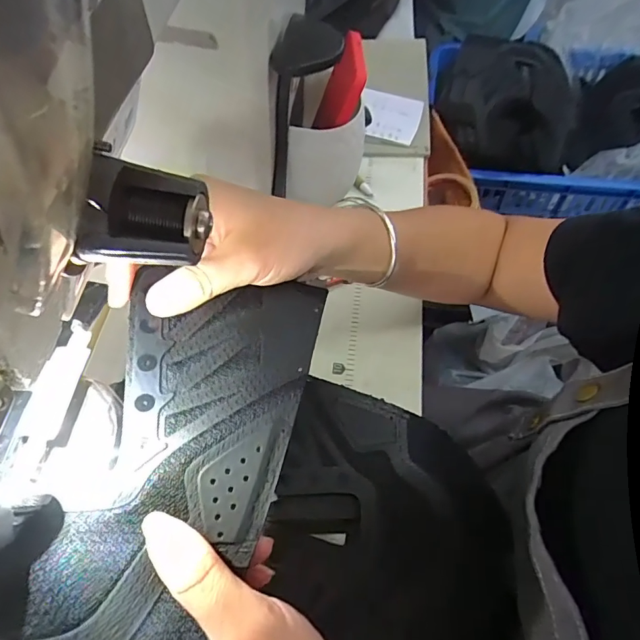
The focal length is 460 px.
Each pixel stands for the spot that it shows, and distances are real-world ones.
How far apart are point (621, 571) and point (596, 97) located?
96.9 centimetres

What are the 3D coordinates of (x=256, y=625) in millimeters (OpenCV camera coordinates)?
(-23, 109, 163)

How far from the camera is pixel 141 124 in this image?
34.0 cm

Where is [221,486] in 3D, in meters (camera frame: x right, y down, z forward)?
(-0.041, 0.070, 0.191)

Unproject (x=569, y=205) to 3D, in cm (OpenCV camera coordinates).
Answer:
(43.5, -20.0, 79.6)

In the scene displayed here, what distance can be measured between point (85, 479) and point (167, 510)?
36mm

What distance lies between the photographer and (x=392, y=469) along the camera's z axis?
1.062 ft

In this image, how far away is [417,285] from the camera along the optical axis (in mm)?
357

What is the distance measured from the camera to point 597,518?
297 mm

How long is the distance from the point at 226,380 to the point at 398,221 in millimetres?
188

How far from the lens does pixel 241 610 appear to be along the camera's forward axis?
16.4 centimetres

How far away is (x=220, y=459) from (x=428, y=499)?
18.3cm

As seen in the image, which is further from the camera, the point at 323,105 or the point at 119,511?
the point at 323,105

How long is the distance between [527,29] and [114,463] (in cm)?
131.9

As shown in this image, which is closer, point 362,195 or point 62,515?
point 62,515

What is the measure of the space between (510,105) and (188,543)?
0.811 metres

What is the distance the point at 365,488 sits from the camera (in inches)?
12.45

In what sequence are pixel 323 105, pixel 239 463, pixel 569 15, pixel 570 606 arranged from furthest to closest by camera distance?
pixel 569 15 > pixel 323 105 > pixel 570 606 > pixel 239 463

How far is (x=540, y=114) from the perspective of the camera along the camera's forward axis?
752mm

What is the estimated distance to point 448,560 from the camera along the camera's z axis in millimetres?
300

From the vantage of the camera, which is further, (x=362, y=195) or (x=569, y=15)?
(x=569, y=15)

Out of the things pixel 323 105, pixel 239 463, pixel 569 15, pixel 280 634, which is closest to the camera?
pixel 280 634

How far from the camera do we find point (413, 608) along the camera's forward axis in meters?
0.285
